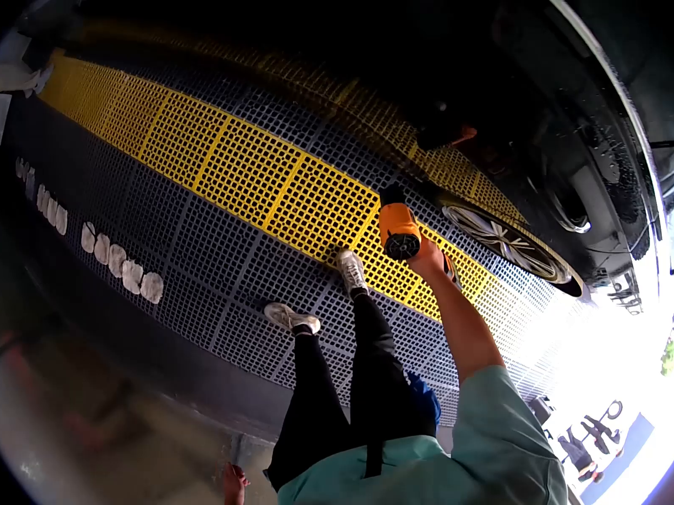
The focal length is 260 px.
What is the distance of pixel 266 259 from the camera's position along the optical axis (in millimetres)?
1204

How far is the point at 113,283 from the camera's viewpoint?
45.28 inches

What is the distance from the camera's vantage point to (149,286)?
3.811 feet

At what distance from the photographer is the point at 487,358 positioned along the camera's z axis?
33.7 centimetres

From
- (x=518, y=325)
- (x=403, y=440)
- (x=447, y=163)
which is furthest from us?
(x=518, y=325)

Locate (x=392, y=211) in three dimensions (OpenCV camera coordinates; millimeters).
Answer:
(132, -97, 595)

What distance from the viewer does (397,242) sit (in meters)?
0.552

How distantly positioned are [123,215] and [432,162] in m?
1.521

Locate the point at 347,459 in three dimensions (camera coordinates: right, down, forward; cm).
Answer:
(2.2, 42.5, 40.3)

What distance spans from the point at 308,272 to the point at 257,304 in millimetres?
318

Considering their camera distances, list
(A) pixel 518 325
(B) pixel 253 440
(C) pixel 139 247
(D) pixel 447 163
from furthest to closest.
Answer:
(A) pixel 518 325 → (C) pixel 139 247 → (B) pixel 253 440 → (D) pixel 447 163

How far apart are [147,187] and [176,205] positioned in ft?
0.727

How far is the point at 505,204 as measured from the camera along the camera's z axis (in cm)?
56.3

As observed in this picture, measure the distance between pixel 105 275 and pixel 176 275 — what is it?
0.636m

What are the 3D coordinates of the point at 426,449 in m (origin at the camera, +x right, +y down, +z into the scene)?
(0.177, 0.395, 0.382)

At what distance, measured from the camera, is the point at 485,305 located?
1.455 meters

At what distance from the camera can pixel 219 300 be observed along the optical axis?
1.235 metres

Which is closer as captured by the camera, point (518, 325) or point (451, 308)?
point (451, 308)

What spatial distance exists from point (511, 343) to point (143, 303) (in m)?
2.635

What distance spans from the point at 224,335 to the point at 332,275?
710 mm

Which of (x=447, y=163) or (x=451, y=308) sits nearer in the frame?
(x=451, y=308)

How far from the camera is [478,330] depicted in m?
0.378
